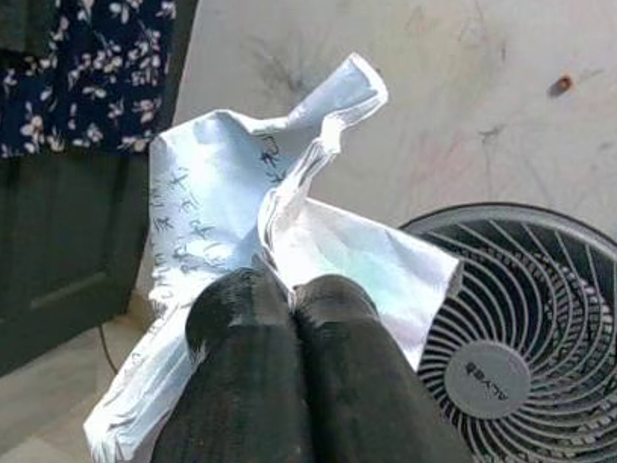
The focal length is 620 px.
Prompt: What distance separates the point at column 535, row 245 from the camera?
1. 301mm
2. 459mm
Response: 2. 459mm

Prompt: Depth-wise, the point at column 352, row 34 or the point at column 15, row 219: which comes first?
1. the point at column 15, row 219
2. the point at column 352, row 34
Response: 1. the point at column 15, row 219

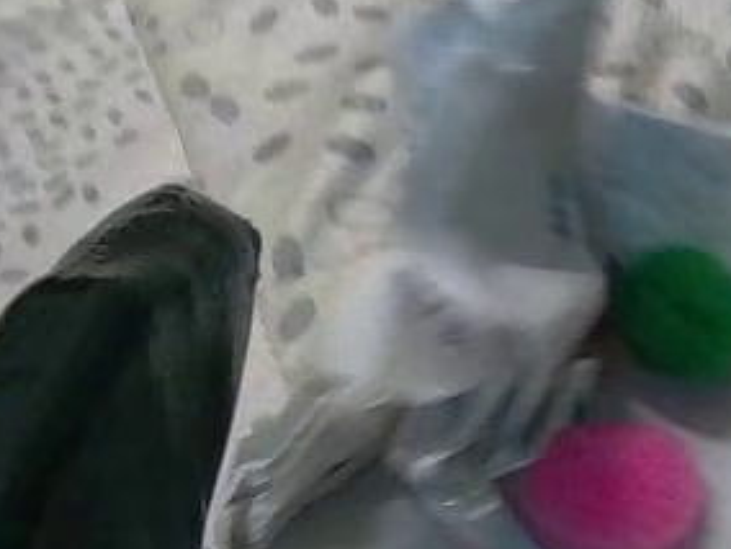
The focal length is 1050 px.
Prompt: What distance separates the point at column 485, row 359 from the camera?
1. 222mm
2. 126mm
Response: 2. 126mm

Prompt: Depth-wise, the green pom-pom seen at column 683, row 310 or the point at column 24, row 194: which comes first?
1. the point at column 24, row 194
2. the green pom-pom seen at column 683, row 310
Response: 2. the green pom-pom seen at column 683, row 310

